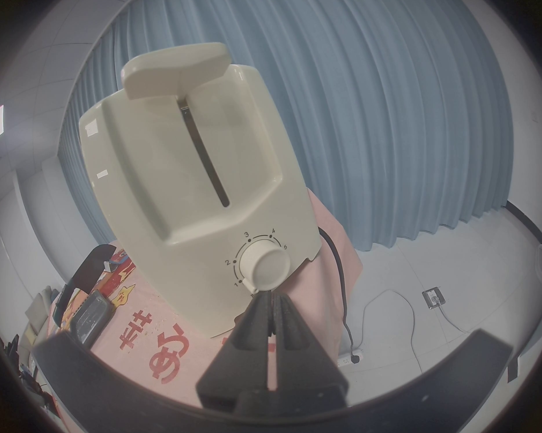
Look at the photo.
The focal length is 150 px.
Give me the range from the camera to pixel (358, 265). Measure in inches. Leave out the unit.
12.5
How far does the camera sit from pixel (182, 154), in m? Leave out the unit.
0.066
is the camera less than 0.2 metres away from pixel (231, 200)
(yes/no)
Yes
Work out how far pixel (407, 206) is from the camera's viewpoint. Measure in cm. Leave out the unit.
72.2
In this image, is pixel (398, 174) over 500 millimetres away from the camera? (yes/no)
Yes
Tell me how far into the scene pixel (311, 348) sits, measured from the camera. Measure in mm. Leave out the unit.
47
